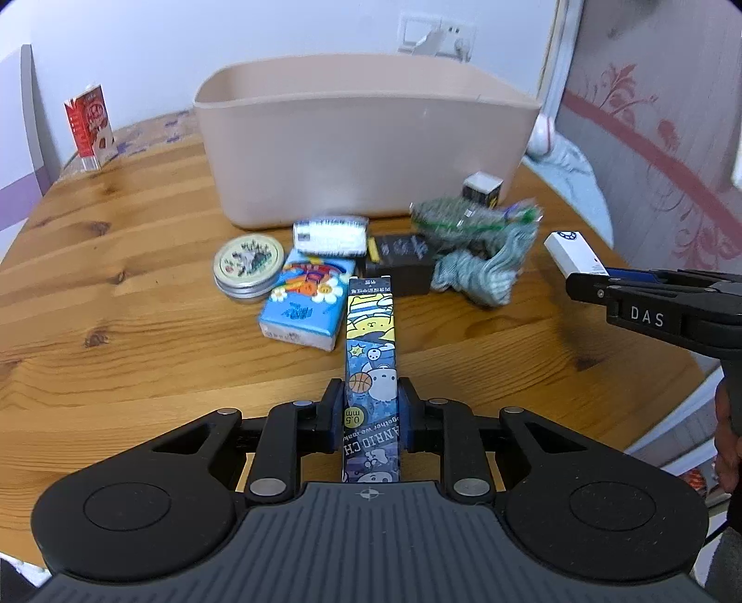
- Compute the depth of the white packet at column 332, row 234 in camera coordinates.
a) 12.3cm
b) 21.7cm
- b
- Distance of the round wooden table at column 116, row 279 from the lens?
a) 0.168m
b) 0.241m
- b
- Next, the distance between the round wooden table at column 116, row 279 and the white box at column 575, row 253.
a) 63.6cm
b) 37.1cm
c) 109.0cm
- b
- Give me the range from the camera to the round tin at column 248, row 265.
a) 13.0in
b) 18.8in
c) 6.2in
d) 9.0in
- d
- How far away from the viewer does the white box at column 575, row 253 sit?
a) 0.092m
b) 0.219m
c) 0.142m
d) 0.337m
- b
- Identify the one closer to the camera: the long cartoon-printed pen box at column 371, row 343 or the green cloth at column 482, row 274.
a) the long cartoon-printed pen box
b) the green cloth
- a
